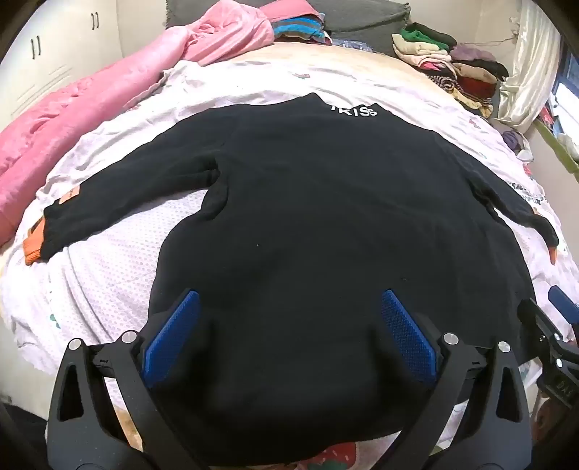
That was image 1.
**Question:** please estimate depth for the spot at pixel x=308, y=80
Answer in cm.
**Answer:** 48.0 centimeters

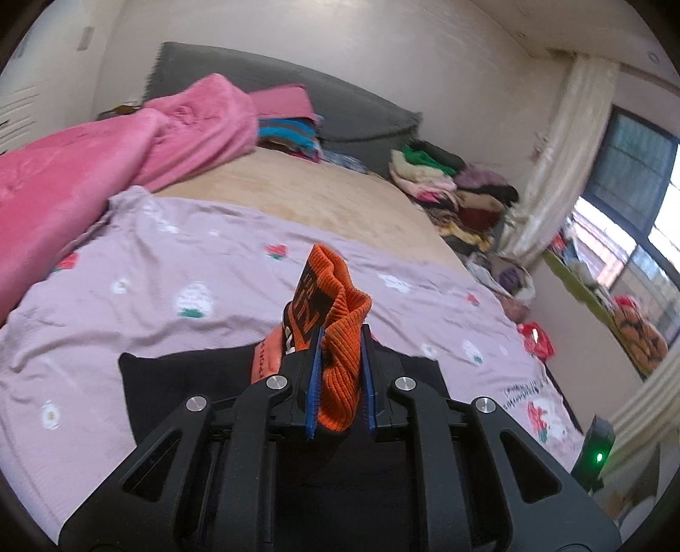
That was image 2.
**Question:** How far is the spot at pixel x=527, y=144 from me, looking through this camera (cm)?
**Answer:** 174.3 centimeters

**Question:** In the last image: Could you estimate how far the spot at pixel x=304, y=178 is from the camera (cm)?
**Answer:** 115.0 centimeters

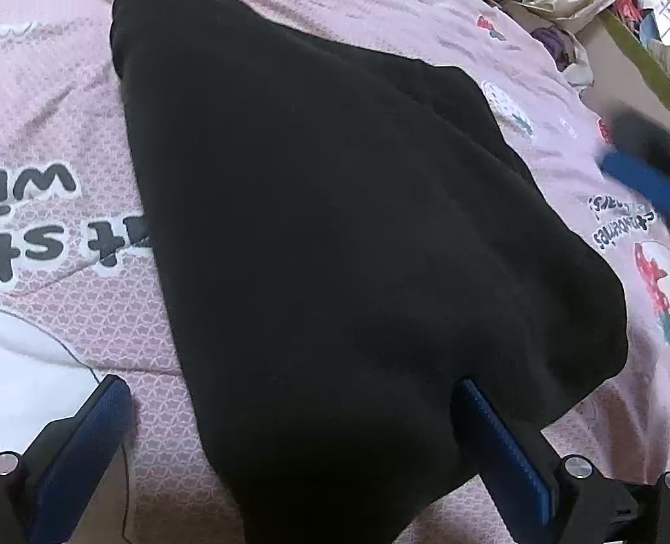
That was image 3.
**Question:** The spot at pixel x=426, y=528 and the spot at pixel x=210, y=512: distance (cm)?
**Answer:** 8.1 centimeters

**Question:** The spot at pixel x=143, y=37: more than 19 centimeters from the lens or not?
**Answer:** no

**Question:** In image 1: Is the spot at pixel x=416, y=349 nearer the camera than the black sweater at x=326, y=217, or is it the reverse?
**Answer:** the spot at pixel x=416, y=349

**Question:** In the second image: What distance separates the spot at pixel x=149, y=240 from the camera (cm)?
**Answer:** 38.6 centimeters

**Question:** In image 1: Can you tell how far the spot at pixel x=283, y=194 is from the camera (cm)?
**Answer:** 21.3 centimeters

